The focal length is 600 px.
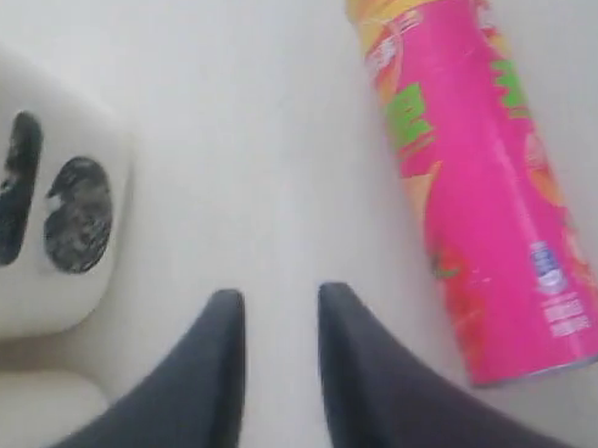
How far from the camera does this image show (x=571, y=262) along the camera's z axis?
0.248 meters

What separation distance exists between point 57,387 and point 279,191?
16.9 cm

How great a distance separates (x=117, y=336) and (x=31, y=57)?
0.743 ft

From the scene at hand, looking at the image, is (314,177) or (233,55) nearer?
(314,177)

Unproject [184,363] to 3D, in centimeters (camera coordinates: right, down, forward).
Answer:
(-1.8, 2.1, 9.2)

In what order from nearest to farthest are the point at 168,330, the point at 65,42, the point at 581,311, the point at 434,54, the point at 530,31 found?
1. the point at 581,311
2. the point at 434,54
3. the point at 530,31
4. the point at 168,330
5. the point at 65,42

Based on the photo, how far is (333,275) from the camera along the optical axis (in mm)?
341

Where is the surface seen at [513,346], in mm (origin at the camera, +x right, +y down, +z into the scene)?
(85, 49, 245)

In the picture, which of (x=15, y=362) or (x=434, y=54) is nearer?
(x=434, y=54)

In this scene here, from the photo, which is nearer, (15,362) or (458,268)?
(458,268)

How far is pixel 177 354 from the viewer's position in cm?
9.4

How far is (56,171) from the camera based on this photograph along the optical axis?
323mm

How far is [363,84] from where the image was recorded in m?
0.357

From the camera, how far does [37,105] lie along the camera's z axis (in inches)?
11.83

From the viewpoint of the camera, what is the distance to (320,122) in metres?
0.362

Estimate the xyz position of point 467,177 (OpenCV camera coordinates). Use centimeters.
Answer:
(7.1, -2.0, 25.7)

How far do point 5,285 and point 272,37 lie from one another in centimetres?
21.7

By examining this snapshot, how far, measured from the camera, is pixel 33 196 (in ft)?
1.006

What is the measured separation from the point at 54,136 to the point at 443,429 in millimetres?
294

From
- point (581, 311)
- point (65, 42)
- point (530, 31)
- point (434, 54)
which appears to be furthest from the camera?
point (65, 42)

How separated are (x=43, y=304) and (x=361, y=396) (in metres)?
0.291

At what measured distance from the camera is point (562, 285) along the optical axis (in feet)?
0.800

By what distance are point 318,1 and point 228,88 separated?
7.8 cm
